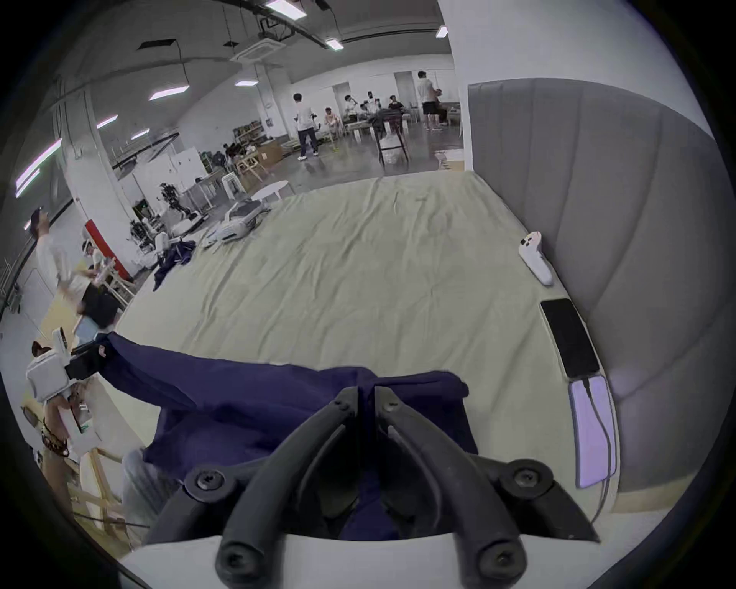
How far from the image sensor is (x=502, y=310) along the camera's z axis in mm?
323

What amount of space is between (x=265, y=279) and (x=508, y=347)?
550 mm

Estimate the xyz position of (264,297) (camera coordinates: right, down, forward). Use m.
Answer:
(-0.245, 0.005, 0.479)

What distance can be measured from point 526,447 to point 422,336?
0.746 ft

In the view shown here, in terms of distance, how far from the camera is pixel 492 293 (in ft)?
1.153

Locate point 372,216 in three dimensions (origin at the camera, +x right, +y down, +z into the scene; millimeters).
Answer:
(12, -234, 622)

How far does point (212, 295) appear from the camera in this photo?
1.782 ft

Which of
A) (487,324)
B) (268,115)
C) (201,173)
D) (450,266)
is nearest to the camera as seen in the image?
(487,324)

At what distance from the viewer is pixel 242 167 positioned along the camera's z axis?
382.3 cm

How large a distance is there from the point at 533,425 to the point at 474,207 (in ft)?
1.863

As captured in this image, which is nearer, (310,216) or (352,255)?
(352,255)

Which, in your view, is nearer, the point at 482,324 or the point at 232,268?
the point at 482,324

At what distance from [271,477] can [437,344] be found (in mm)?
302

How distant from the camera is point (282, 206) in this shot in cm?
89.9

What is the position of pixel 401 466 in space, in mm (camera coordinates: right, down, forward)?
(12, 62, 63)

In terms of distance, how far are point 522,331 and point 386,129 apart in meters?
3.064

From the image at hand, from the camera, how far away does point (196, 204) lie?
3788mm

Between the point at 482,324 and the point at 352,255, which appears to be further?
the point at 352,255

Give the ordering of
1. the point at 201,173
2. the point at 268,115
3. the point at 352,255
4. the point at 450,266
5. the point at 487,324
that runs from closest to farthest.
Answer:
1. the point at 487,324
2. the point at 450,266
3. the point at 352,255
4. the point at 201,173
5. the point at 268,115

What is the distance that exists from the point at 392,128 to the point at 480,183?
245.6 centimetres

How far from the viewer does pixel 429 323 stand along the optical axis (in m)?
0.344

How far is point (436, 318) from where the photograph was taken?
34.7 centimetres

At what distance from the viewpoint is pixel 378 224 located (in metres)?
0.583
